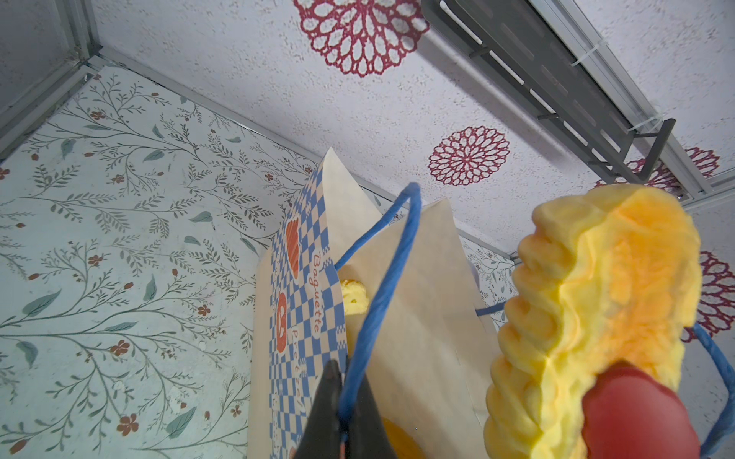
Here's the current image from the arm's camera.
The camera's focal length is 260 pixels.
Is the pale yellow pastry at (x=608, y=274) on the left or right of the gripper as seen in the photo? Right.
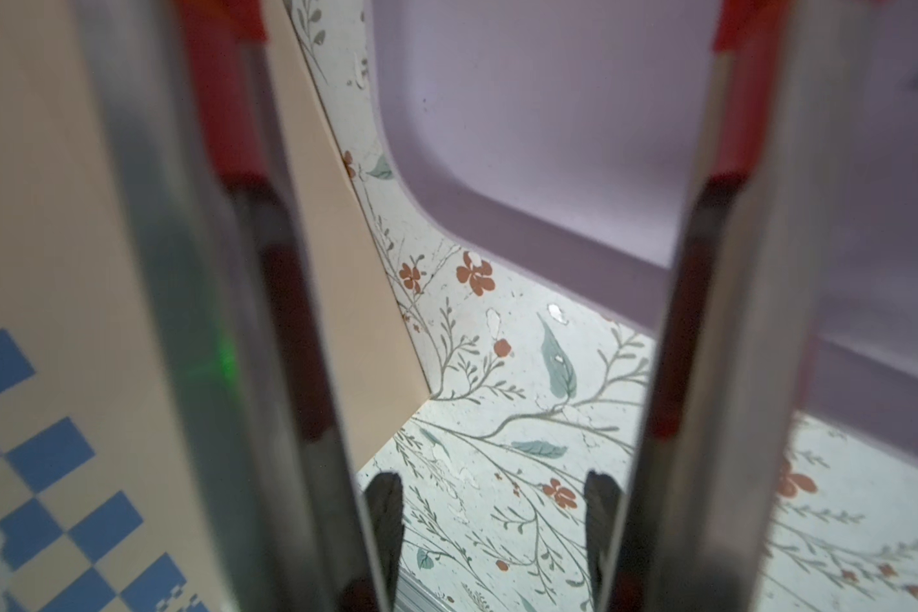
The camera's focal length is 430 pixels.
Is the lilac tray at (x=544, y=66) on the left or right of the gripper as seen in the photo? Right.
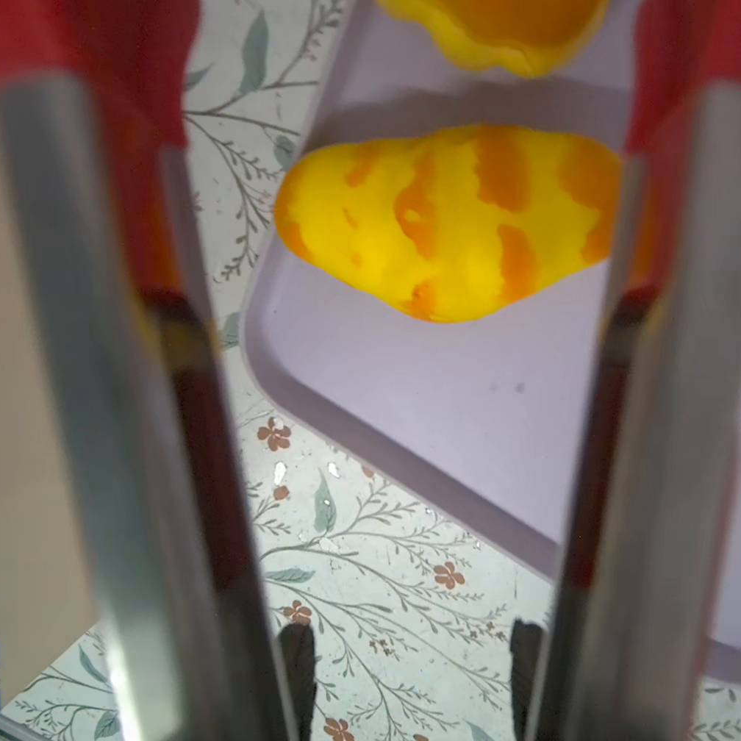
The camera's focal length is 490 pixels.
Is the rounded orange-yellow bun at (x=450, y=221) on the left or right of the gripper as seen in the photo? Right.
